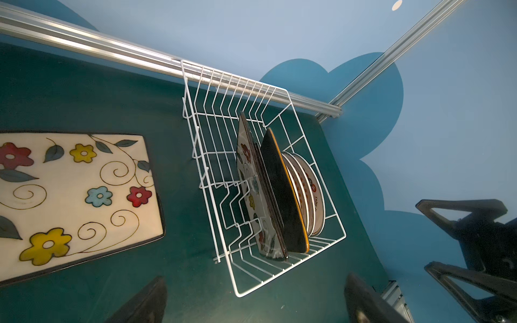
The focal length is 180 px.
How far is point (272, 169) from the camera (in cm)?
29.5
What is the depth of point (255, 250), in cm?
43.3
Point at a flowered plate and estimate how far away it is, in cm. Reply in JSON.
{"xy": [79, 209], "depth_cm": 28.6}
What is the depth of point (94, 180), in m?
0.31
